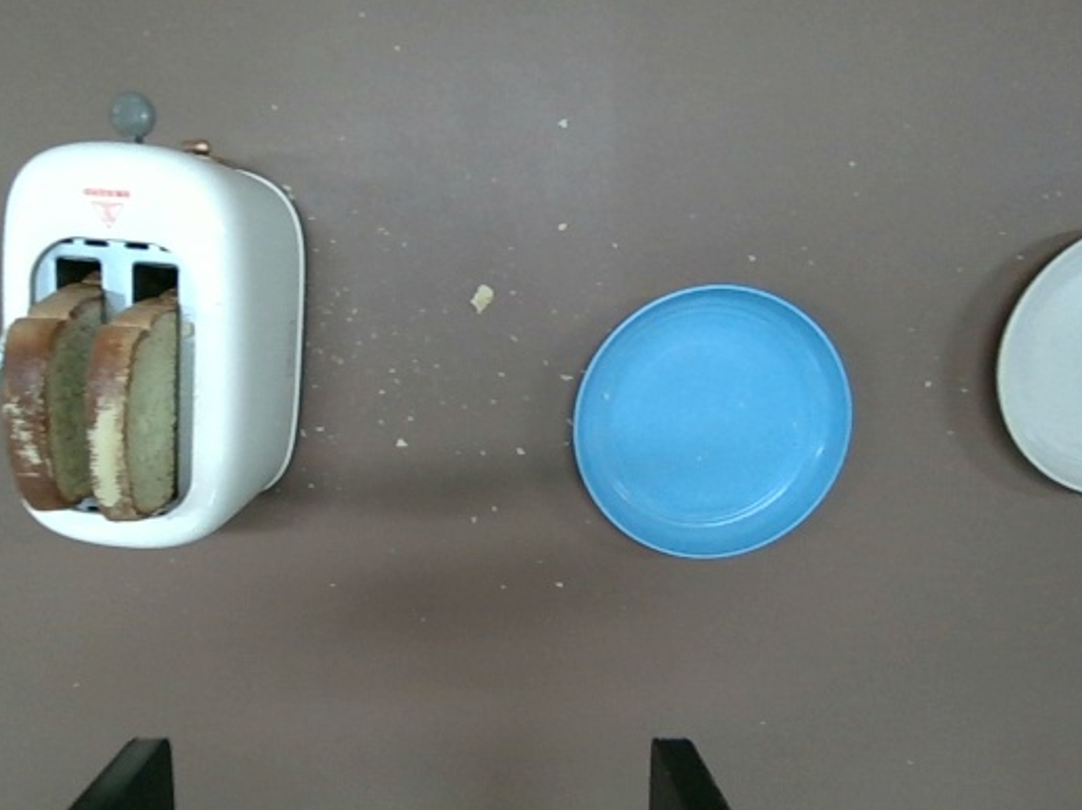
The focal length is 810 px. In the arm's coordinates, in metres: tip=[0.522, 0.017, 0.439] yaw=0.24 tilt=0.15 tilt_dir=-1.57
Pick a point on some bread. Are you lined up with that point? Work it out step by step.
Bread: at (134, 354)
Where the gripper would land: (471, 393)
Offset right in the picture ≈ -0.148 m
Offset up in the picture ≈ 0.058 m
Picture right, in the arm's axes = (cos(yaw), sin(yaw)) = (cos(0.24), sin(0.24)) = (0.971, 0.238)
Picture up, in the arm's axes = (-sin(yaw), cos(yaw)) = (-0.238, 0.971)
Move = offset right * picture right + offset up * picture up = -0.148 * (0.971, 0.238) + 0.058 * (-0.238, 0.971) = (-0.158, 0.021) m
Goal = tip + move = (0.522, 0.017) + (-0.158, 0.021) = (0.364, 0.038) m
Distance to move = sqrt((-0.158)^2 + 0.021^2) = 0.159 m
Lined up (within 0.02 m)? 0.159 >= 0.02, so no
